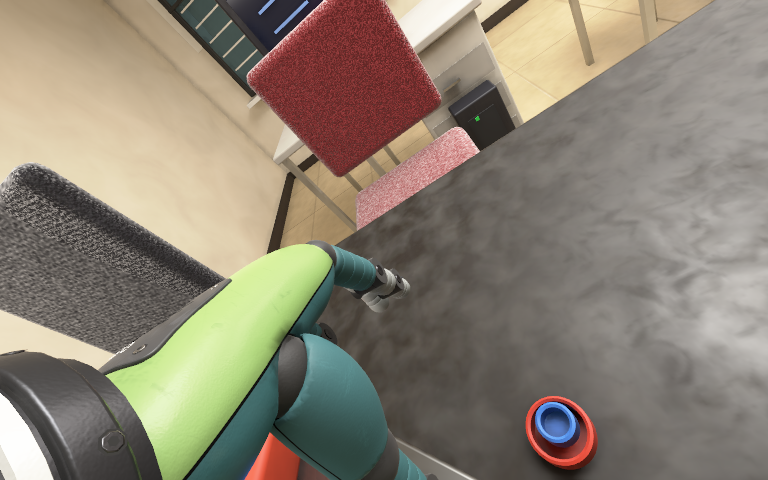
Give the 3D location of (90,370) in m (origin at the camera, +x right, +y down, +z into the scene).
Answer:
(-0.055, 0.025, 0.064)

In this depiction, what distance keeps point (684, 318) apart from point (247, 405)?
343 millimetres

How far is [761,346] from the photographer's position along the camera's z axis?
0.790ft

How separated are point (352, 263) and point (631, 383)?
26.4 cm

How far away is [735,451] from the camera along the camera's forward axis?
21.9cm

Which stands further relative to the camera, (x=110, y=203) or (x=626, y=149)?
(x=110, y=203)

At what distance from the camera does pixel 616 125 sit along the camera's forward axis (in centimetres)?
44.2

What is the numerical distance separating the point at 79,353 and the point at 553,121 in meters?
1.818

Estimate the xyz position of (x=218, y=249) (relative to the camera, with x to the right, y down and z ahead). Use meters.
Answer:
(-1.111, 0.064, 2.269)

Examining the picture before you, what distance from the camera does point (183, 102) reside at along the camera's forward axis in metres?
2.780

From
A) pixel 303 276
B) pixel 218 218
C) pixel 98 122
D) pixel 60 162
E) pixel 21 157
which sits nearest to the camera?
pixel 303 276

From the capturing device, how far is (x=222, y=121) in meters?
3.126

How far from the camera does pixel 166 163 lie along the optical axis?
2276mm

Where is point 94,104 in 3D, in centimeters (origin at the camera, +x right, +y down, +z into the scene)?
(-174.3, -81.6, 203.4)

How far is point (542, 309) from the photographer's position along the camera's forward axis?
0.352 metres

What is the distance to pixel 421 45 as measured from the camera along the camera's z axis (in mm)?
1308

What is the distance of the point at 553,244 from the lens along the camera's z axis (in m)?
0.391

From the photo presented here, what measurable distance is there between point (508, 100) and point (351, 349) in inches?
55.29

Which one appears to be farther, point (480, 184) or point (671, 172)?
point (480, 184)

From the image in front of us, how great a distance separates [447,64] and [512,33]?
1.726 metres

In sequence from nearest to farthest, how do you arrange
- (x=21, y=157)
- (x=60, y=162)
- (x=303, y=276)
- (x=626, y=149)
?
(x=303, y=276), (x=626, y=149), (x=21, y=157), (x=60, y=162)

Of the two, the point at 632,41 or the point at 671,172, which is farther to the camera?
the point at 632,41

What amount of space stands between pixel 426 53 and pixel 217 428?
1.512 metres
